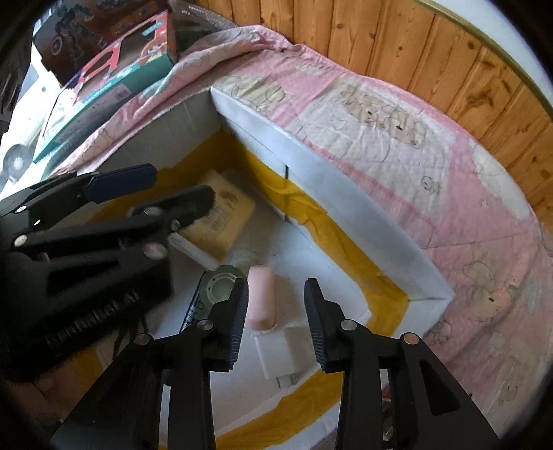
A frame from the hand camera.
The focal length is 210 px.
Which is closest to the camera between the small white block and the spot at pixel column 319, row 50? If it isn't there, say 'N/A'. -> small white block
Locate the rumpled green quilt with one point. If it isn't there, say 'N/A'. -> N/A
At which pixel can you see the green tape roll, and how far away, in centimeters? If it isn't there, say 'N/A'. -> column 221, row 286, 19.3 centimetres
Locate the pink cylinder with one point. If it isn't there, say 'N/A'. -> column 263, row 298
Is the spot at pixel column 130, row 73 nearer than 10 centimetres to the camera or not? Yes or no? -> No
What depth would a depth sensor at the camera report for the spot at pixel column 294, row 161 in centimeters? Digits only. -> 12.4
